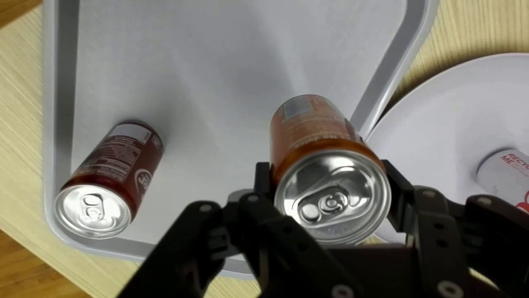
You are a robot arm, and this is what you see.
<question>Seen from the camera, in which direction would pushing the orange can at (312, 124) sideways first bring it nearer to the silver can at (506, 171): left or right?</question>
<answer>Right.</answer>
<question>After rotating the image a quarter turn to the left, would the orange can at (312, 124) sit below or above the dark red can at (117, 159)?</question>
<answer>Above.</answer>
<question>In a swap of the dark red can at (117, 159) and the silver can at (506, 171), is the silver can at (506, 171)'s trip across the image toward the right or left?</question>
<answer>Left.</answer>
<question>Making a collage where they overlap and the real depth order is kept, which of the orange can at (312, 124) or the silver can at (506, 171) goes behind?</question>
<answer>The silver can.</answer>
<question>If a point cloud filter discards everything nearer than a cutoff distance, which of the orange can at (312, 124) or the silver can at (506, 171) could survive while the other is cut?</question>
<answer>The silver can.</answer>
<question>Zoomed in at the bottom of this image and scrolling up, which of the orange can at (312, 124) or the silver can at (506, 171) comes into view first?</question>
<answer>The silver can.</answer>
